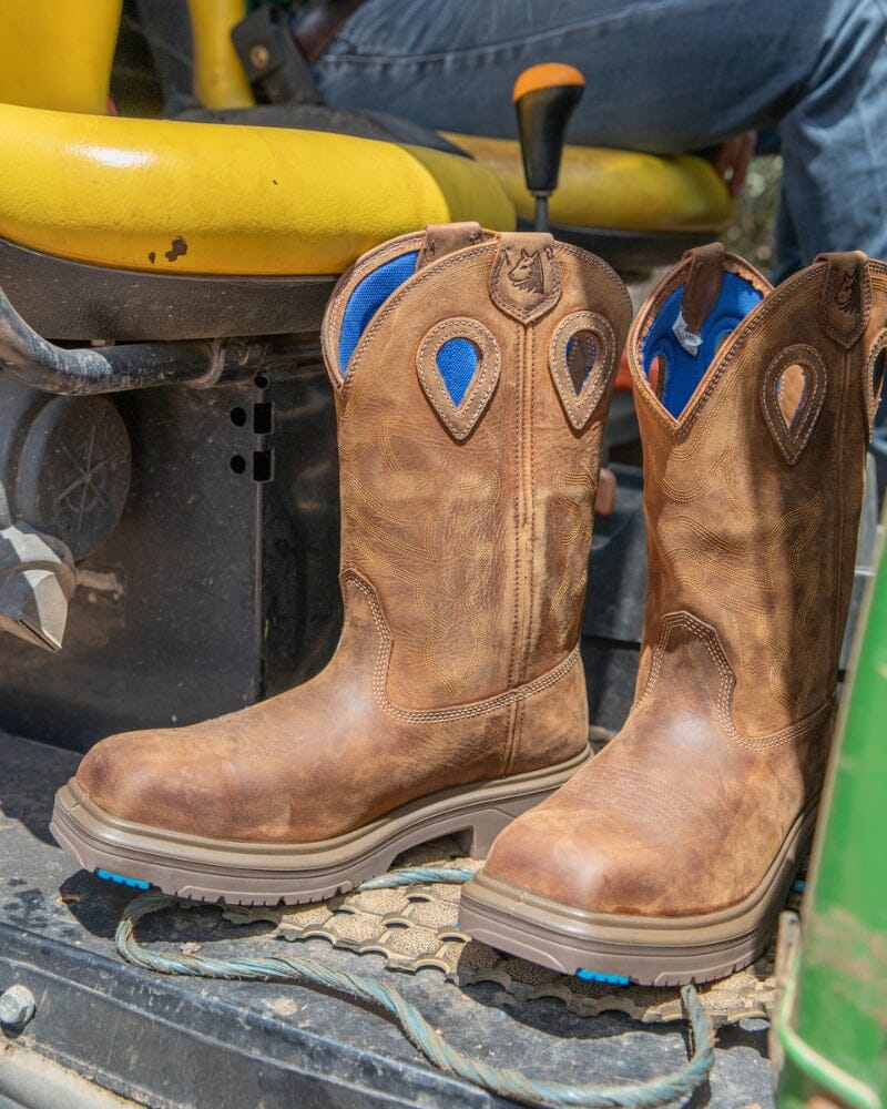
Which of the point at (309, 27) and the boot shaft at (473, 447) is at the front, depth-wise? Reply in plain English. The boot shaft at (473, 447) sits closer.
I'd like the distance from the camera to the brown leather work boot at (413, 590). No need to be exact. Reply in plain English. 1015 millimetres.
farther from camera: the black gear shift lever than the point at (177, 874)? yep
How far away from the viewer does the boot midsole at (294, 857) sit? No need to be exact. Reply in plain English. Its depth is about 980 millimetres.
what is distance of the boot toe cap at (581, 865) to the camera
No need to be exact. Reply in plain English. Close to 886 millimetres.
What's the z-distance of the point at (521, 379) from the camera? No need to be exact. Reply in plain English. The point at (521, 379) sits about 1006 millimetres away.
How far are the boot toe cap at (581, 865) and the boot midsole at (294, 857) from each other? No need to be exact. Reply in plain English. roughly 170 millimetres
